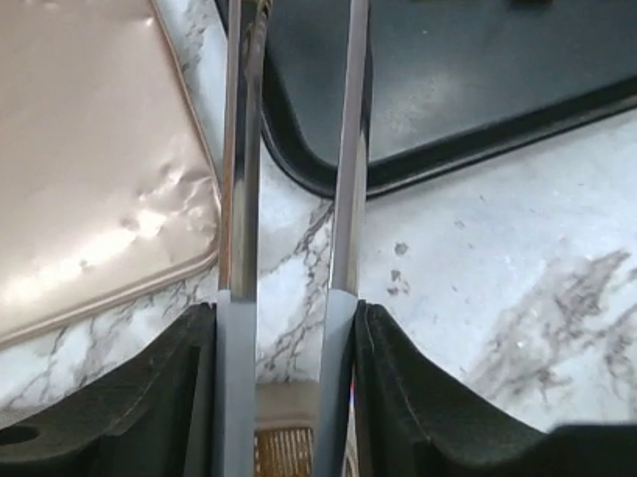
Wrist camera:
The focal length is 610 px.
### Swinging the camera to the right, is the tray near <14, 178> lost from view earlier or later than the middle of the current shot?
earlier

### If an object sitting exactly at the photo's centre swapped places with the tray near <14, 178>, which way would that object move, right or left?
left

